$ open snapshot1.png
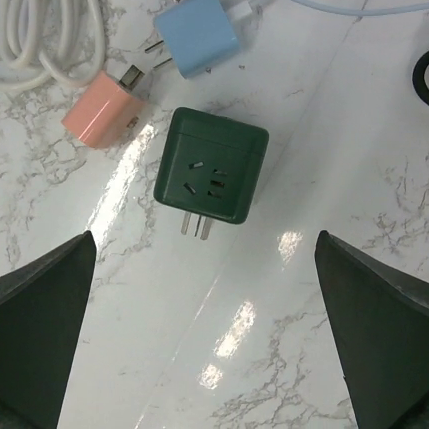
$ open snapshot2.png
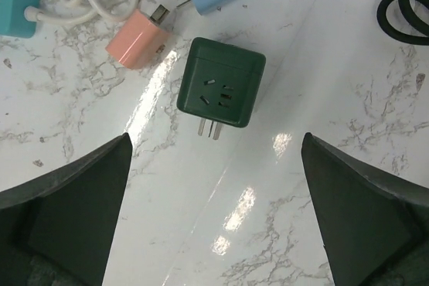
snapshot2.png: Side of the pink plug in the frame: left.
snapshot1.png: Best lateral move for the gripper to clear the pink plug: right.
